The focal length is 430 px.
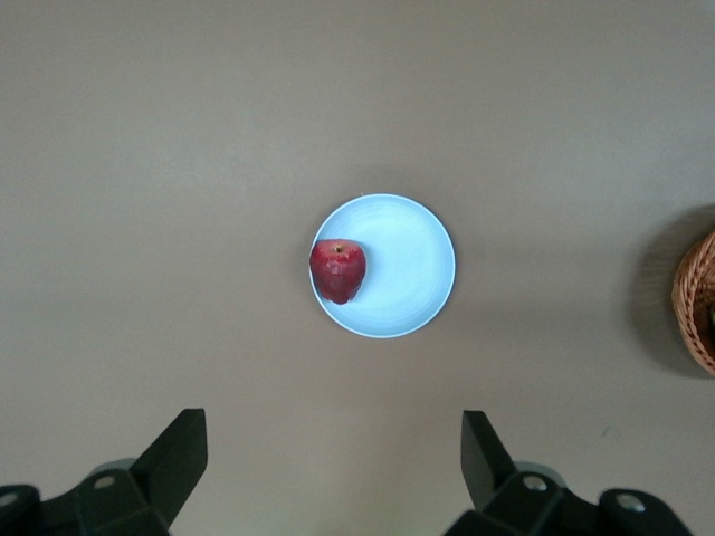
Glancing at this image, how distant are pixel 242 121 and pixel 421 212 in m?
0.276

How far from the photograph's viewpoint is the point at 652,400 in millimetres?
628

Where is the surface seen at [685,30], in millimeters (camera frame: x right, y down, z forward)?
(414, -309, 550)

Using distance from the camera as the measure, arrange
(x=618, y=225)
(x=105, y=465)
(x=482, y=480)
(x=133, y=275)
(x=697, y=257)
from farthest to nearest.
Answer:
(x=105, y=465) → (x=133, y=275) → (x=618, y=225) → (x=697, y=257) → (x=482, y=480)

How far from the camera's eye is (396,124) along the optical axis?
1.921ft

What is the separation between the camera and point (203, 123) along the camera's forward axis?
1.960 ft

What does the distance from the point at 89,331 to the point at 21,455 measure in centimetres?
24.8

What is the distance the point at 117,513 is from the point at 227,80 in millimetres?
598

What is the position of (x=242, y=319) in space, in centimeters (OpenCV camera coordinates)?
(-17.4, 7.0, 64.0)

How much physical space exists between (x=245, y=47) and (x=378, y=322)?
417 millimetres

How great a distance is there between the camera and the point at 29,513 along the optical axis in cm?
9.9

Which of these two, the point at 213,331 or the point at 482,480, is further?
the point at 213,331

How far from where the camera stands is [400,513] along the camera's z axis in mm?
677

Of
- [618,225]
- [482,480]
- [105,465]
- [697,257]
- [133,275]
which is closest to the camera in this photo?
[482,480]

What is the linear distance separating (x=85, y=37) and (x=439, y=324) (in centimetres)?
63.2

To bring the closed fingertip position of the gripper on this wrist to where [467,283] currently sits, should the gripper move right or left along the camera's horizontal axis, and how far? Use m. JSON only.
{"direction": "right", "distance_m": 0.161}

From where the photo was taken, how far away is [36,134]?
0.611 metres

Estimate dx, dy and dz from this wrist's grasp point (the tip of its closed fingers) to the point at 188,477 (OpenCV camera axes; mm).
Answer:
(-45, 3, -28)

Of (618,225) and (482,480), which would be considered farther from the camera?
(618,225)

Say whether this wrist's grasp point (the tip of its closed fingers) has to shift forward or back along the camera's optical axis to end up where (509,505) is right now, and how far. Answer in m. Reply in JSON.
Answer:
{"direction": "back", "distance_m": 0.067}

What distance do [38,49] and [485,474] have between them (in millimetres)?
764

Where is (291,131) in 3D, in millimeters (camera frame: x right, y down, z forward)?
(-96, -195, 594)

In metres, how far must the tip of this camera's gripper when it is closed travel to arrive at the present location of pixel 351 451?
0.544

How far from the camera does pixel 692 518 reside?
0.653 meters

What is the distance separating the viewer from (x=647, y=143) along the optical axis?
0.573 meters

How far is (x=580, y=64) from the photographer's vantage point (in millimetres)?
562
